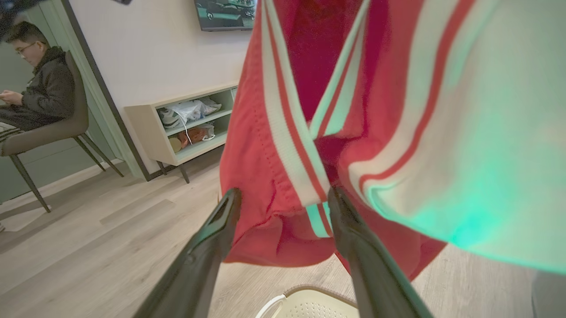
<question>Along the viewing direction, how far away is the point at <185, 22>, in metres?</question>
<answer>1.627 metres</answer>
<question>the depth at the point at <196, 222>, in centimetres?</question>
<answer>102.6 centimetres</answer>
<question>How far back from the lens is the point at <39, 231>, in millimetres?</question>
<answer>1167 millimetres</answer>
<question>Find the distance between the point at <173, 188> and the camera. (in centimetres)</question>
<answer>140.2 centimetres</answer>
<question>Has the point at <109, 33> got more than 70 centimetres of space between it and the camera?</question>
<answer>yes</answer>
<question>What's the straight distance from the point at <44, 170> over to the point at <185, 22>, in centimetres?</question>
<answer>149.5 centimetres</answer>
